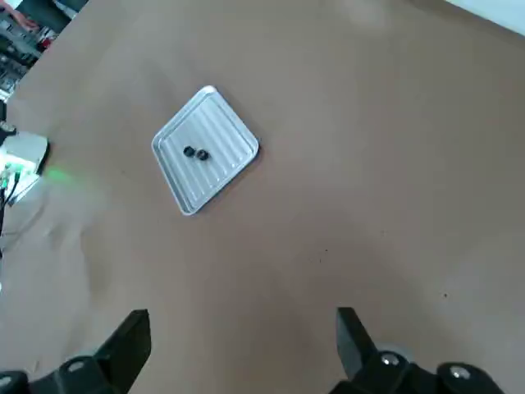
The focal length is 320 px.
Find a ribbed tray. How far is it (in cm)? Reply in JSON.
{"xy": [207, 123], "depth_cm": 67.5}
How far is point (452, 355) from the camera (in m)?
0.35
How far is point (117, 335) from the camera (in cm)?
11.6
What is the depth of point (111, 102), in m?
0.93
